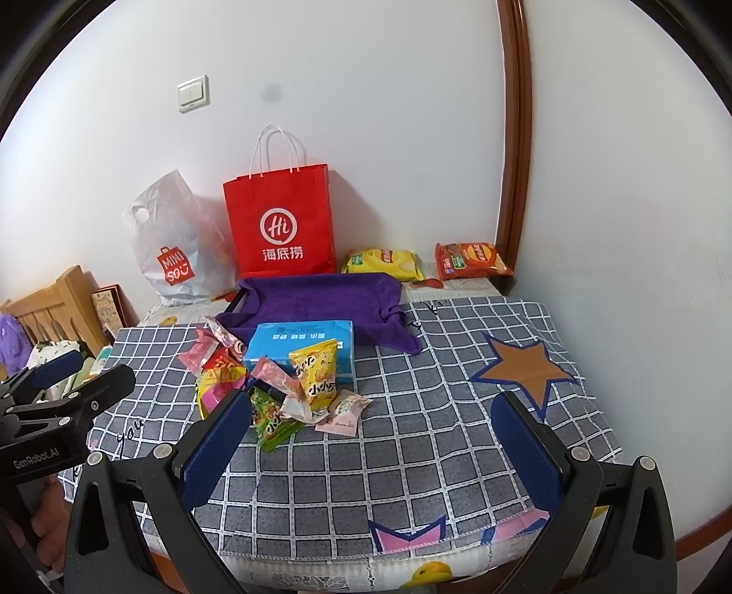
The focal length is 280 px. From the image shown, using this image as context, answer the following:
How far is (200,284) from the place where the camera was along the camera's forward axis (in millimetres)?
585

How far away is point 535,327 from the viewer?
1.698 feet

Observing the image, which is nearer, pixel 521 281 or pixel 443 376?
pixel 443 376

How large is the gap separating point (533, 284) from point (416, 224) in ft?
1.136

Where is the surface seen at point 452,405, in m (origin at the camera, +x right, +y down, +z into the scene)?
(0.106, 0.124, 0.348)

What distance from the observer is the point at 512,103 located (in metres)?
0.492

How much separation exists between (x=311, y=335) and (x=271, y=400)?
0.376 ft

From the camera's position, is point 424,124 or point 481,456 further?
point 424,124

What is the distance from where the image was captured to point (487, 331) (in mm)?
489

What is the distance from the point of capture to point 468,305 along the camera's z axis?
559 mm

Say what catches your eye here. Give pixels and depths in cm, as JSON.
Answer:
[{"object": "green packet", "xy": [270, 418], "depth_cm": 30.4}, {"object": "red paper bag", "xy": [282, 224], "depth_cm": 57.0}, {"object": "purple cloth-lined tray", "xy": [320, 297], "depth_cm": 60.3}, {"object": "blue box", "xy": [302, 343], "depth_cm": 38.7}, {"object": "yellow packet", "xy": [318, 375], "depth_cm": 32.8}, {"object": "white plastic bag", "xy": [176, 247], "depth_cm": 51.5}]

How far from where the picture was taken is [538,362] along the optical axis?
1.336ft

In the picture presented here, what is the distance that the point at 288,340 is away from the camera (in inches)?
15.42

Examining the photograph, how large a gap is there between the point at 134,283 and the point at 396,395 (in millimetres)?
924

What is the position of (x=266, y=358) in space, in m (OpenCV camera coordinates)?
(-0.142, 0.064, 0.357)

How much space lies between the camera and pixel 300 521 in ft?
0.747

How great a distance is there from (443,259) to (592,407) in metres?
0.491

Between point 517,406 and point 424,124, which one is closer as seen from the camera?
point 517,406
